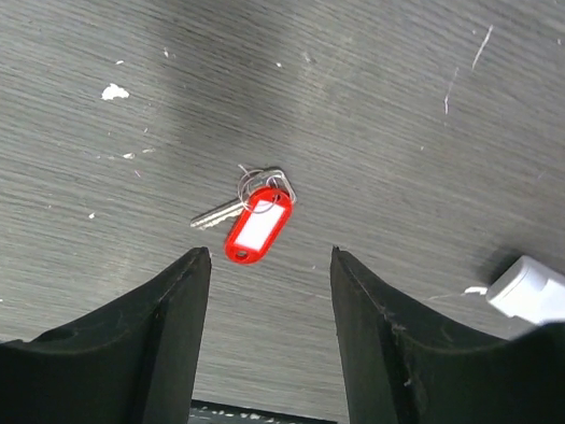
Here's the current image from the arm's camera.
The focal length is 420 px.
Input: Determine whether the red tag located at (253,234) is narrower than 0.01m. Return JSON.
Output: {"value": false}
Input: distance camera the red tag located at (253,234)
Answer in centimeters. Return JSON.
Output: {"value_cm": 21.1}
